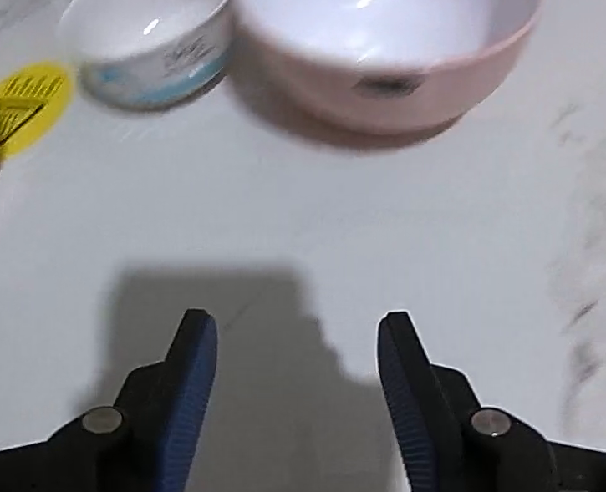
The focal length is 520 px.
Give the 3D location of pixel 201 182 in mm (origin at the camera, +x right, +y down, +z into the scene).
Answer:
(-55, -34, 271)

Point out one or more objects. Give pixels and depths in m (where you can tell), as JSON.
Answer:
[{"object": "large pink bowl", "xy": [388, 23], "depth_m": 0.294}, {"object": "yellow round sticker", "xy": [28, 103], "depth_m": 0.327}, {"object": "blue-patterned bowl", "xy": [154, 32]}]

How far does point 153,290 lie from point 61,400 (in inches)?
2.85

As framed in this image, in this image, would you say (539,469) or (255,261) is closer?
(539,469)

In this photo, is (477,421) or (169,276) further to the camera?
(169,276)

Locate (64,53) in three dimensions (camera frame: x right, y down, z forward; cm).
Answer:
(-18.7, -14.7, 34.9)

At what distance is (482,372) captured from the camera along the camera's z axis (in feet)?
0.670

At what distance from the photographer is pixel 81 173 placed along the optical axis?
285 mm

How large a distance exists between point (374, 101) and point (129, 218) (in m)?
0.144

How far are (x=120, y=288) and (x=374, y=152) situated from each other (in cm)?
14.9

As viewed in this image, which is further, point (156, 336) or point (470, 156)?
point (470, 156)

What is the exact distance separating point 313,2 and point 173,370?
23.9 cm

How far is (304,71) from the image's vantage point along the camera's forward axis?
0.204m

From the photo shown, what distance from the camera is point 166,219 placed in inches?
10.31

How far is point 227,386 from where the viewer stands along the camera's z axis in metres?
0.216

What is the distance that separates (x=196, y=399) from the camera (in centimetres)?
9.7

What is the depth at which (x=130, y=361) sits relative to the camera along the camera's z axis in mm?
226

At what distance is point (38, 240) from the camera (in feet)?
0.873
